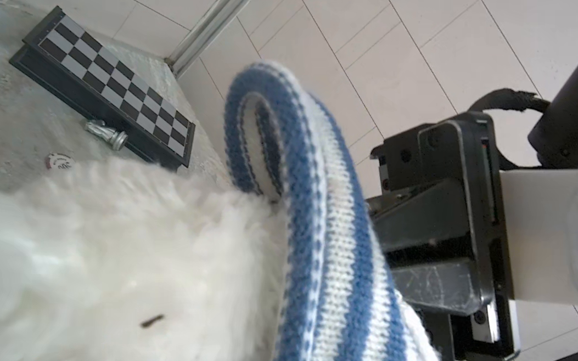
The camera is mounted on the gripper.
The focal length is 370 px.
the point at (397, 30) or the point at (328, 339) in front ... The point at (328, 339)
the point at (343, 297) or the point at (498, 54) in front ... The point at (343, 297)
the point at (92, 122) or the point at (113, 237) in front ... The point at (113, 237)
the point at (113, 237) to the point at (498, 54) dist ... 28.9in
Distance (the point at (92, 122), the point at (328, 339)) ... 22.5in
